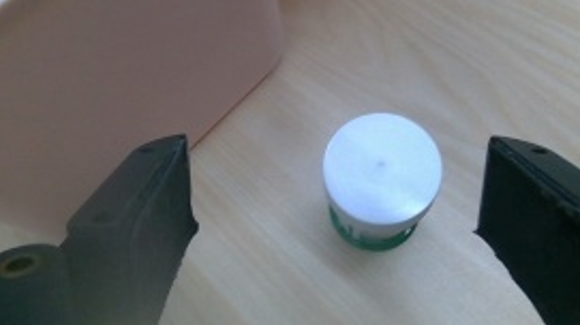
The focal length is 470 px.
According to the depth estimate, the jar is 6 inches from the camera.
